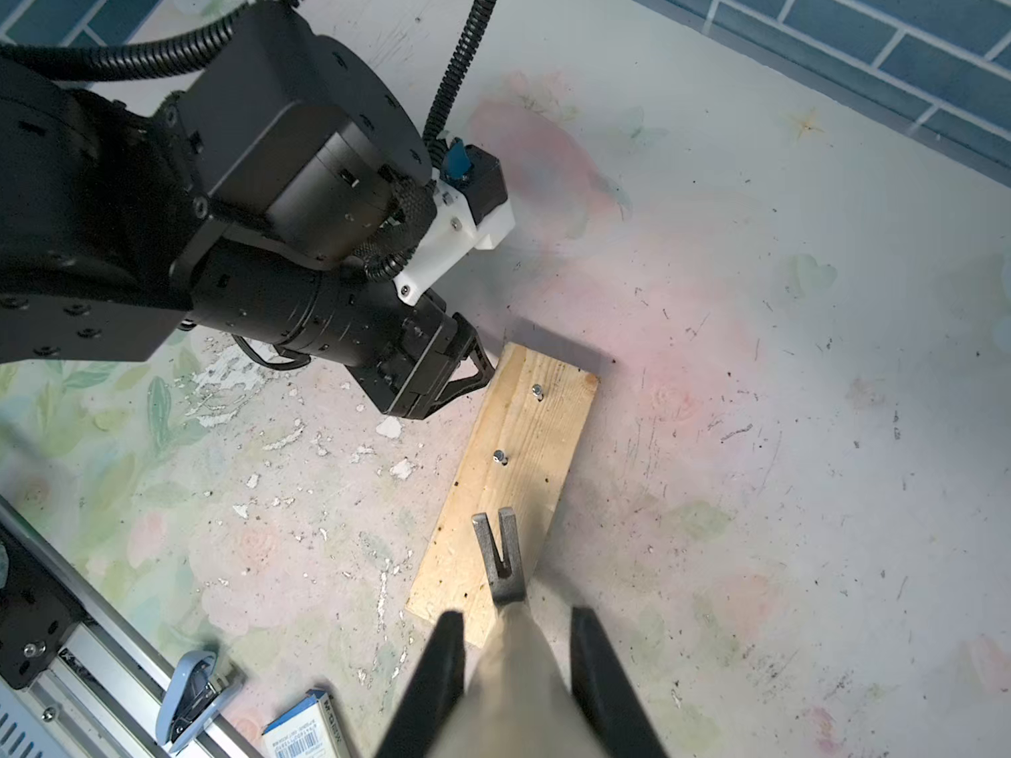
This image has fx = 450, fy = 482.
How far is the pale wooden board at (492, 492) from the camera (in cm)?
33.0
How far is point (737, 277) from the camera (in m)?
0.40
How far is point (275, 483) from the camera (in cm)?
39.3
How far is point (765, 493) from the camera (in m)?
0.36
